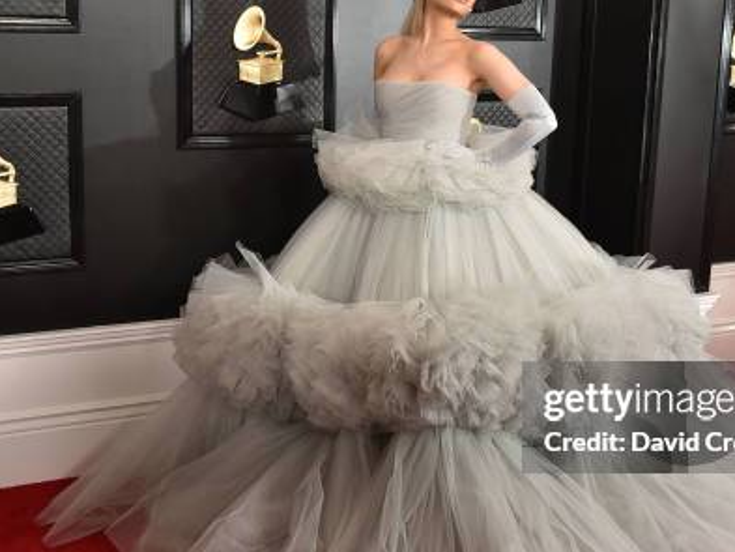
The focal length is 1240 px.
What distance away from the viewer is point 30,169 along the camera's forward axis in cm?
351

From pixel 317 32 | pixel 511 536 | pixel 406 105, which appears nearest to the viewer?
pixel 511 536

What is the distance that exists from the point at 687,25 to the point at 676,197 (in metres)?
0.53

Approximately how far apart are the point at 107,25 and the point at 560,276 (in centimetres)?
146

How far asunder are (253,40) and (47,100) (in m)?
0.62

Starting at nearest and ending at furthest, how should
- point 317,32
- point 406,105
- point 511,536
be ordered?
point 511,536
point 406,105
point 317,32

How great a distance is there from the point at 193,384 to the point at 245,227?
664mm

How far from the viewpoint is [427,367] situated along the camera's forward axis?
2731mm

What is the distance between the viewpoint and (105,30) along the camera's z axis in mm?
3514

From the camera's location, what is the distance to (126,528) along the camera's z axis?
10.7 ft

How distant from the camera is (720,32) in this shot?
3.81 metres

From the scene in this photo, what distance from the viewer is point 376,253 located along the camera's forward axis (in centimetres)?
308

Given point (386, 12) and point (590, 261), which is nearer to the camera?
point (590, 261)

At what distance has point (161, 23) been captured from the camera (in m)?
3.58

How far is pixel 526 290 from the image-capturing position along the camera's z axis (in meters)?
2.96

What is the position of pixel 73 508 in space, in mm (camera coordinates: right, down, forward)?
(-785, 621, 3341)

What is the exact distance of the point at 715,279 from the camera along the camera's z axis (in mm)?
4683

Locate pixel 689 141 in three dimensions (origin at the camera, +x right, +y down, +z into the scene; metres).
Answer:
(1.00, -0.42, 3.82)

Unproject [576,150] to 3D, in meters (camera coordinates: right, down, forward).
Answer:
(0.70, -0.42, 4.14)

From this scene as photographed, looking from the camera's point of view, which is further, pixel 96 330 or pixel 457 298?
pixel 96 330

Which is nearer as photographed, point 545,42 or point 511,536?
point 511,536

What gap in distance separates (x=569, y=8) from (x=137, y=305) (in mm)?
1719

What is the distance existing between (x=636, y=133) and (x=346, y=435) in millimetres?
1478
